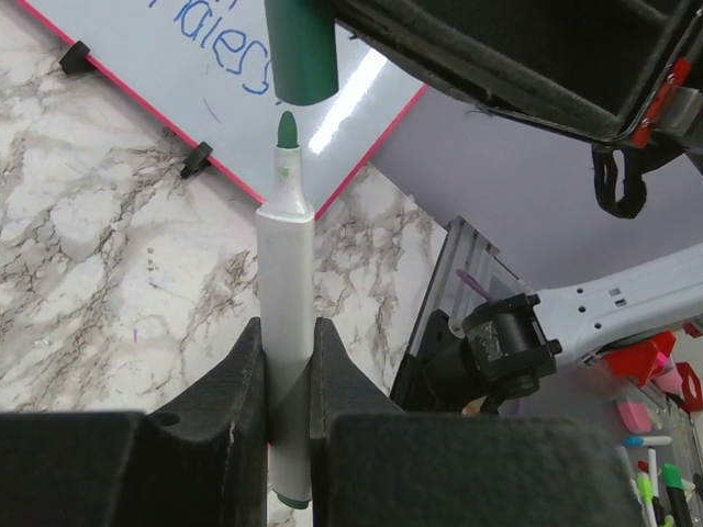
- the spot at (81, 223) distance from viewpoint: 15.3 inches
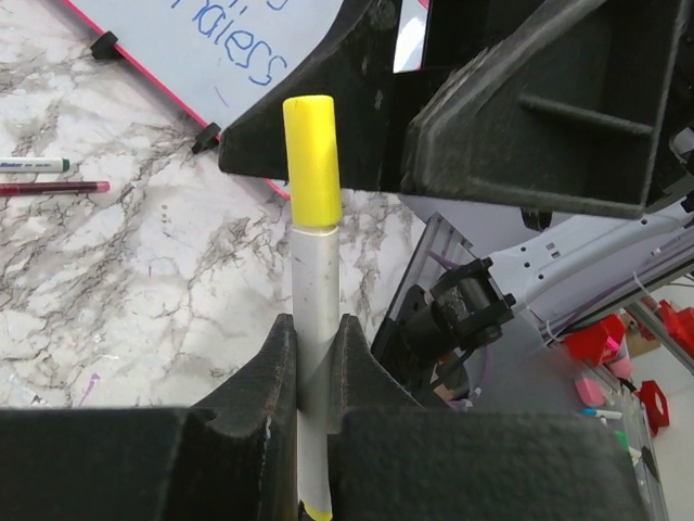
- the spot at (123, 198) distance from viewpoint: 18.1 inches
